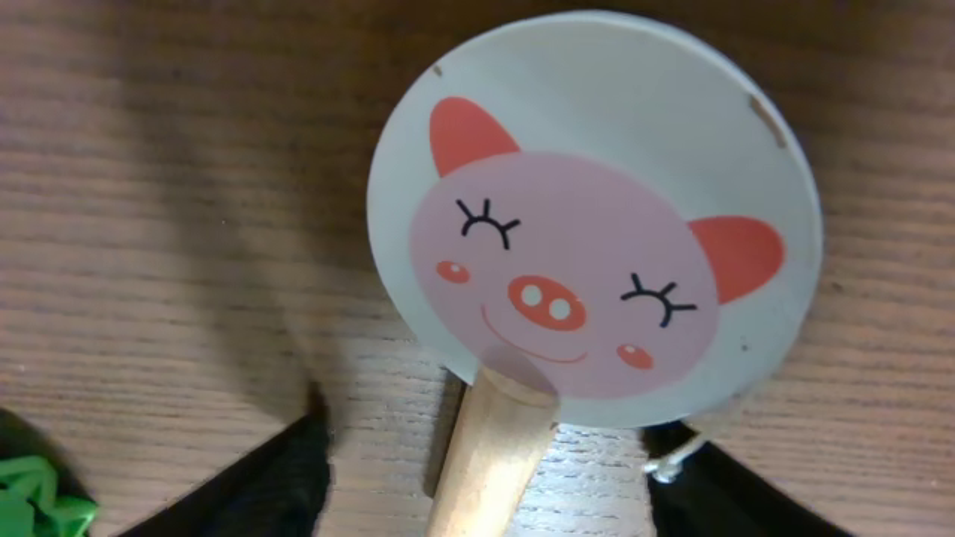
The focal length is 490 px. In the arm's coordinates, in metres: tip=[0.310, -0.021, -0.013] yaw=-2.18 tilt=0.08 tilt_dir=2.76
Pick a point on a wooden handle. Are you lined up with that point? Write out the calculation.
Wooden handle: pixel (485, 463)
Going straight down, the gripper lands at: (476, 440)
Offset right in the image ≈ 0.002 m
Offset up in the image ≈ 0.017 m, ignoring height (the point only appears below the landing spot because of the viewpoint)
Image right, in the arm's axes = (cos(yaw), sin(yaw)) = (cos(-2.18), sin(-2.18)) = (-0.572, -0.820)
Image up, in the arm's axes = (-sin(yaw), cos(yaw)) = (0.820, -0.572)
Move = offset right * image right + offset up * image up = 0.002 * (-0.572, -0.820) + 0.017 * (0.820, -0.572) = (0.013, -0.011) m
Goal = tip + move = (0.310, -0.021) + (0.013, -0.011) = (0.323, -0.032) m
Length of the move = sqrt(0.013^2 + (-0.011)^2) = 0.017 m
Lined up (within 0.02 m)? 0.017 < 0.02, so yes
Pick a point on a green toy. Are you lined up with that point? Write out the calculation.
Green toy: pixel (33, 500)
Going straight down, the gripper lands at: (476, 440)
Offset right in the image ≈ -0.089 m
Offset up in the image ≈ -0.012 m
Image right, in the arm's axes = (cos(yaw), sin(yaw)) = (cos(-2.18), sin(-2.18)) = (-0.572, -0.820)
Image up, in the arm's axes = (-sin(yaw), cos(yaw)) = (0.820, -0.572)
Move = offset right * image right + offset up * image up = -0.089 * (-0.572, -0.820) + (-0.012) * (0.820, -0.572) = (0.041, 0.080) m
Goal = tip + move = (0.310, -0.021) + (0.041, 0.080) = (0.351, 0.059) m
Length of the move = sqrt(0.041^2 + 0.080^2) = 0.090 m
Lined up (within 0.02 m)? 0.090 >= 0.02, so no
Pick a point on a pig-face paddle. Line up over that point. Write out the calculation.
Pig-face paddle: pixel (597, 224)
Going straight down, the gripper lands at: (476, 440)
Offset right in the image ≈ 0.012 m
Offset up in the image ≈ 0.056 m
Image right, in the arm's axes = (cos(yaw), sin(yaw)) = (cos(-2.18), sin(-2.18)) = (-0.572, -0.820)
Image up, in the arm's axes = (-sin(yaw), cos(yaw)) = (0.820, -0.572)
Move = offset right * image right + offset up * image up = 0.012 * (-0.572, -0.820) + 0.056 * (0.820, -0.572) = (0.039, -0.042) m
Goal = tip + move = (0.310, -0.021) + (0.039, -0.042) = (0.349, -0.063) m
Length of the move = sqrt(0.039^2 + (-0.042)^2) = 0.057 m
Lined up before the move (within 0.02 m)? 0.057 >= 0.02, so no
